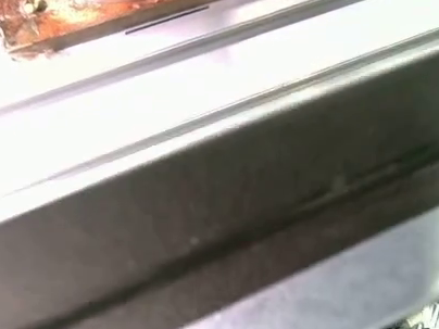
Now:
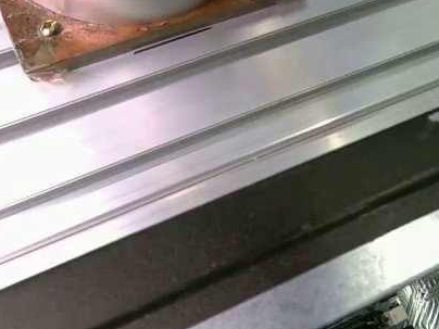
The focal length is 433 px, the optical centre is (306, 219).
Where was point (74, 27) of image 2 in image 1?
[60, 4]
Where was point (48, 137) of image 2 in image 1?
[31, 122]
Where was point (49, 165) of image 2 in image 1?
[32, 153]
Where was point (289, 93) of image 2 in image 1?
[293, 77]
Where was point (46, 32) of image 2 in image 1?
[29, 8]
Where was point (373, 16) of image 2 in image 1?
out of view
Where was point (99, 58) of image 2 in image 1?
[87, 37]
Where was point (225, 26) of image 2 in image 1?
[224, 5]
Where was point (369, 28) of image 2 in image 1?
[379, 9]
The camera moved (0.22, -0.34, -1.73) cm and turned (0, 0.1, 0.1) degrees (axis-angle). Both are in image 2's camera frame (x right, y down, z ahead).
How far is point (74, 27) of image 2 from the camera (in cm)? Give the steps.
In image 1: (60, 4)
Lens distortion: small
Without the rotation = (60, 4) rotated by (0, -0.1, -0.1) degrees = (59, 4)
Shift in y = 4 - 27 = -23 px
Pixels from centre = 4 - 219 = -215 px
Depth = (focal length · move down - pixels from centre · move ahead) / shift = (433 · (-0.34) - (-215) · (-1.73)) / (-23) = (-147.22 - 371.95) / (-23) = -519.17 / (-23) = 22.6 cm
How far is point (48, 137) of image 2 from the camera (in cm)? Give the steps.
In image 1: (31, 122)
Lens distortion: small
Without the rotation = (31, 122) rotated by (0, -0.1, -0.1) degrees = (30, 122)
Shift in x = 30 - 48 = -18 px
Pixels from centre = 30 - 306 = -276 px
Depth = (focal length · move right - pixels from centre · move ahead) / shift = (433 · 0.22 - (-276) · (-1.73)) / (-18) = (95.26 - 477.48) / (-18) = -382.22 / (-18) = 21.2 cm
